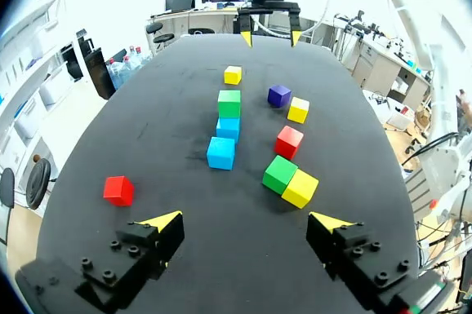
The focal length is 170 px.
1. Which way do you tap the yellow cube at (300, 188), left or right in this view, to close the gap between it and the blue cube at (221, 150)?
left
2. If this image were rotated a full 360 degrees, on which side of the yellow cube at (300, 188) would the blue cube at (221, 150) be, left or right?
left
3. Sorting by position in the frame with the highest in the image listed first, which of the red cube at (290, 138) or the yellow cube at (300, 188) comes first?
the red cube
